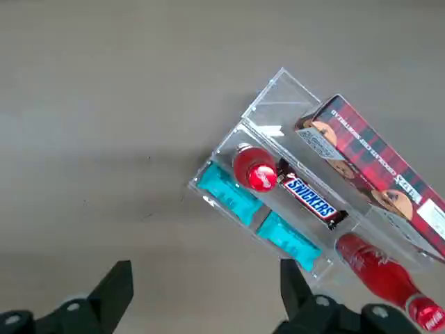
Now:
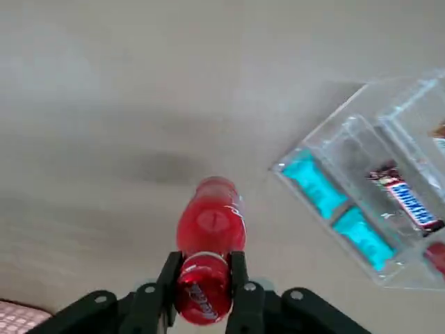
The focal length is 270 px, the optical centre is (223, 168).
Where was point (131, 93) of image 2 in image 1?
[42, 130]
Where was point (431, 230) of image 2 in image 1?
[335, 222]
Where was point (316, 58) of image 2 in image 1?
[209, 74]
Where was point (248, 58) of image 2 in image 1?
[147, 83]
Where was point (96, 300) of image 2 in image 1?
on the gripper
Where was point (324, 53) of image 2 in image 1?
[216, 68]
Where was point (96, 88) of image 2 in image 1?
[8, 129]
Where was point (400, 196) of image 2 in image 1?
[297, 192]
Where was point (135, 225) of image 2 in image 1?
[64, 258]
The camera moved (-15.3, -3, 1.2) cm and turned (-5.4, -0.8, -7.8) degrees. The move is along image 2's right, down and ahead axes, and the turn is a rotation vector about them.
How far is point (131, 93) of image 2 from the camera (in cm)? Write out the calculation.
Match in image 1: (42, 130)
Lens distortion: small
Corrected for the turn = (42, 130) rotated by (5.4, 0.8, 7.8) degrees = (52, 80)
Disparity in x = 52 - 131 = -79 px
Pixels from centre = 52 - 223 = -171 px
Depth = (focal length * move right - pixels from centre * move ahead) / disparity = (270 * (-15.3) - (-171) * 1.2) / (-79) = (-4131 - (-205.2)) / (-79) = -3925.8 / (-79) = 49.7 cm
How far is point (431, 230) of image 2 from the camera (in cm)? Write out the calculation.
Match in image 1: (335, 222)
Lens distortion: small
Corrected for the turn = (335, 222) rotated by (5.4, 0.8, 7.8) degrees = (331, 211)
Disparity in x = 331 - 431 = -100 px
Pixels from centre = 331 - 223 = 108 px
Depth = (focal length * move right - pixels from centre * move ahead) / disparity = (270 * (-15.3) - 108 * 1.2) / (-100) = (-4131 - 129.6) / (-100) = -4260.6 / (-100) = 42.6 cm
